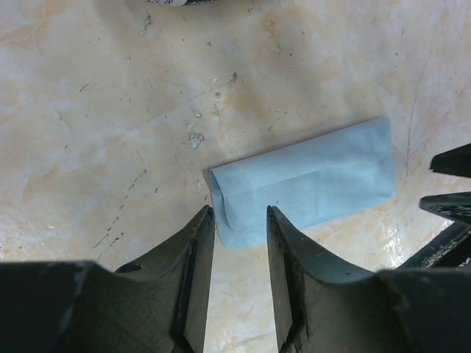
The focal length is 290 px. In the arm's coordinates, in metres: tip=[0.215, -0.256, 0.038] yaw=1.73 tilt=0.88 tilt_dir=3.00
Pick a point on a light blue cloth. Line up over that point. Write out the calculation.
Light blue cloth: at (333, 176)
Going straight down, the gripper lands at: (226, 206)
Gap right in the picture ≈ 0.079 m
Gap up in the picture ≈ 0.018 m
Picture right, in the arm's axes = (cos(yaw), sin(yaw)) = (cos(1.73), sin(1.73)) = (-0.159, 0.987)
Picture up, in the arm's axes = (-sin(yaw), cos(yaw)) = (-0.987, -0.159)
Move = gap right * picture right + gap up * picture up = 0.079 * (-0.159, 0.987) + 0.018 * (-0.987, -0.159) = (-0.030, 0.075) m
Goal = tip + move = (0.215, -0.256) + (-0.030, 0.075) = (0.185, -0.181) m
Length of the move = sqrt((-0.030)^2 + 0.075^2) = 0.081 m
Lined up to begin with (within 0.02 m)? 0.081 >= 0.02, so no
